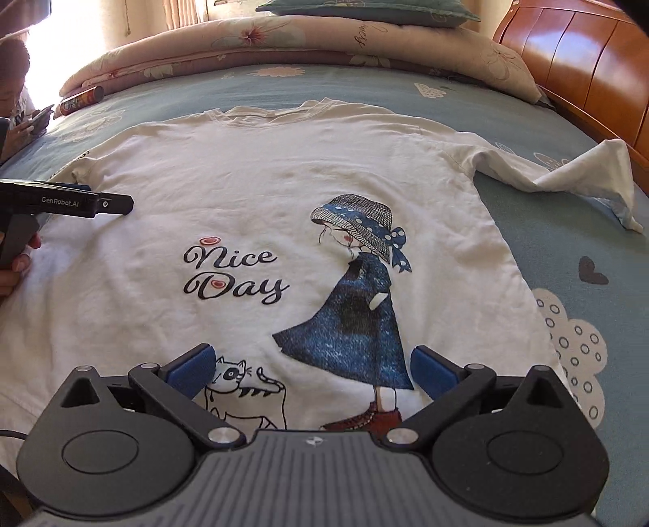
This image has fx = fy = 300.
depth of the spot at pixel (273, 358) Roughly 0.151 meters from the viewpoint.
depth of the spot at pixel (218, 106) Roughly 0.451 meters from the viewpoint.
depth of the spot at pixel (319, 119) Roughly 0.376 meters from the viewpoint.
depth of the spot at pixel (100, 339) Roughly 0.155 meters from the viewpoint.
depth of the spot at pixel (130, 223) Roughly 0.230 meters from the viewpoint.
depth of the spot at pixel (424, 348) Roughly 0.131 meters from the viewpoint.
